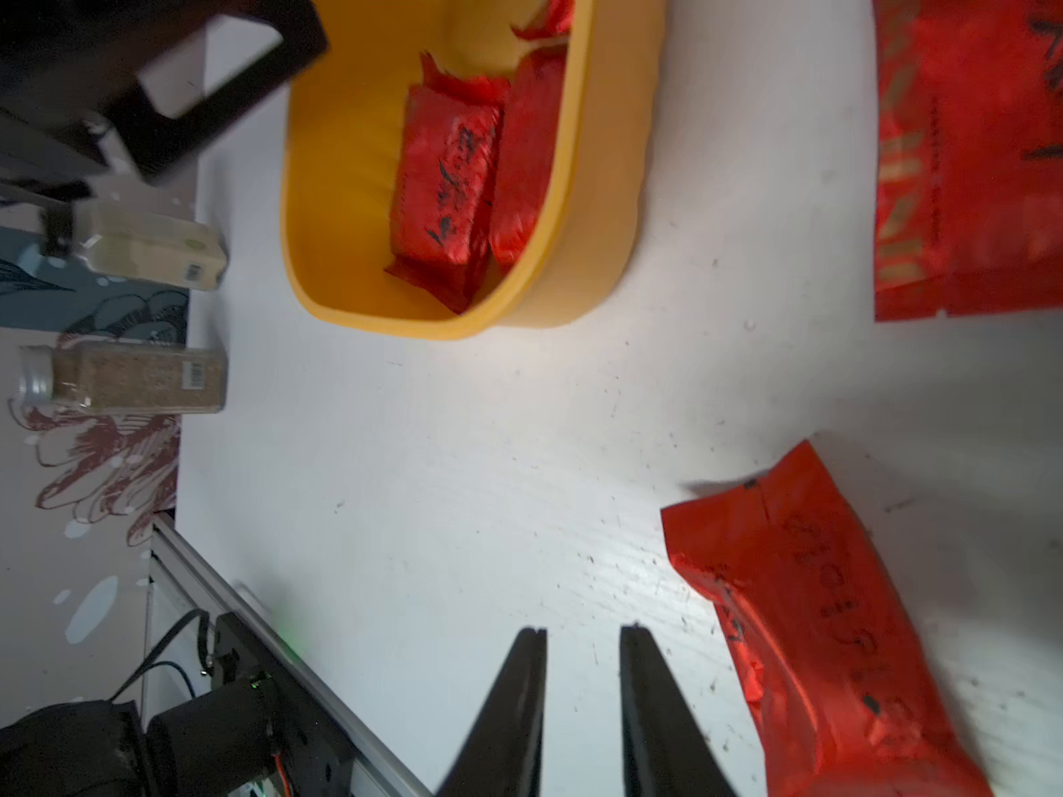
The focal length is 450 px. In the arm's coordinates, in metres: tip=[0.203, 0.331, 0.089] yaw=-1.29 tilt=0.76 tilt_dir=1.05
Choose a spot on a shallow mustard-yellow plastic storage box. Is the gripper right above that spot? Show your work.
Shallow mustard-yellow plastic storage box: at (347, 101)
Where the gripper would land: (678, 573)
Error right in the picture ~ -0.146 m
Error up in the picture ~ 0.182 m
Picture right, in the arm's axes = (cos(yaw), sin(yaw)) = (cos(-1.29), sin(-1.29)) = (0.277, -0.961)
Picture up, in the arm's axes = (-sin(yaw), cos(yaw)) = (0.961, 0.277)
Move = error right * picture right + error up * picture up = -0.146 * (0.277, -0.961) + 0.182 * (0.961, 0.277) = (0.134, 0.191) m
Goal = tip + move = (0.203, 0.331) + (0.134, 0.191) = (0.337, 0.522) m
Distance to move = sqrt(0.134**2 + 0.191**2) = 0.233 m
Lined up (within 0.02 m)? 0.233 >= 0.02, so no
